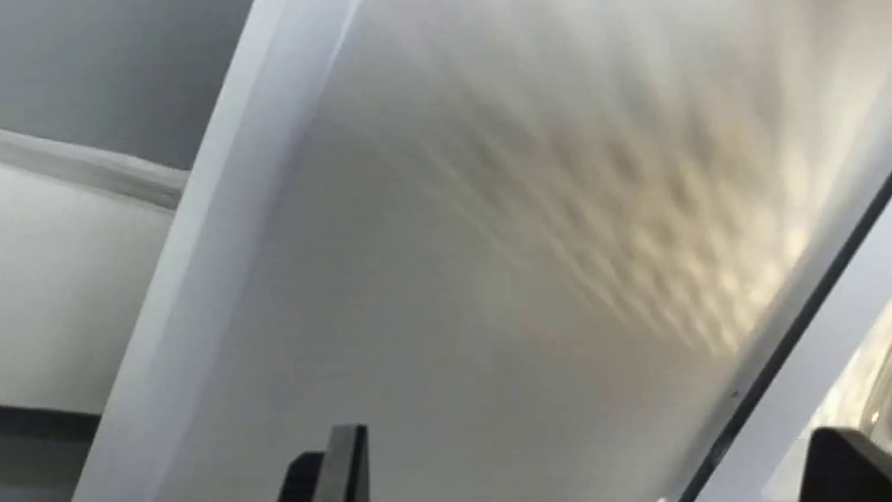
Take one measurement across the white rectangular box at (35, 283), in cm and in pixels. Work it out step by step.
Physical size: about 12.3 cm
Edge pixels: (4, 406), (71, 144)
Apparent size = sqrt((71 - 4)^2 + (406 - 144)^2) = 270 px
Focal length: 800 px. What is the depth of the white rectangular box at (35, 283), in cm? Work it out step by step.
Distance from the camera = focal length * physical size / apparent size = 800 * 12.3 / 270 = 36.4 cm
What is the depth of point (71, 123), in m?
0.362
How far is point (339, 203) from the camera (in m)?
0.236
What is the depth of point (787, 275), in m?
0.393
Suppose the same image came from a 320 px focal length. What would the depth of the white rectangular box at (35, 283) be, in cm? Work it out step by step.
Distance from the camera = focal length * physical size / apparent size = 320 * 12.3 / 270 = 14.6 cm
